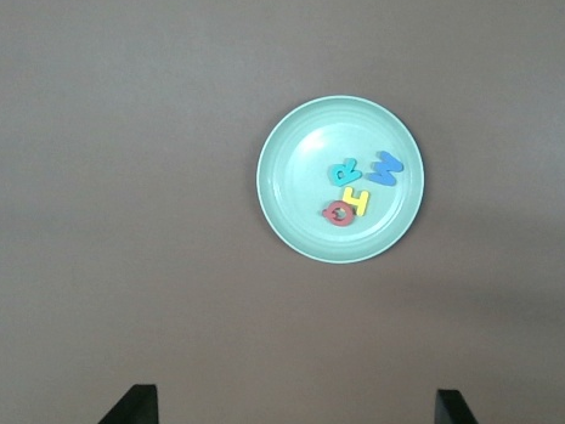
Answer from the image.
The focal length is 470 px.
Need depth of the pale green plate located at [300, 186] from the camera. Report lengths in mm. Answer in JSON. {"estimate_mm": 588}
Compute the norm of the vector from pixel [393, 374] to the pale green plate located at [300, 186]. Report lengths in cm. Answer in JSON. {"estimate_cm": 27.8}
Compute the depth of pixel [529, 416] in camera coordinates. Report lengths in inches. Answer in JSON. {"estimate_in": 23.2}
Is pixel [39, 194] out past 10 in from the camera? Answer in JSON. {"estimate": true}
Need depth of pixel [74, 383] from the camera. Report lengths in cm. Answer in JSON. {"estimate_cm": 67.5}
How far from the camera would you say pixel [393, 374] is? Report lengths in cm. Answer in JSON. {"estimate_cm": 60.7}
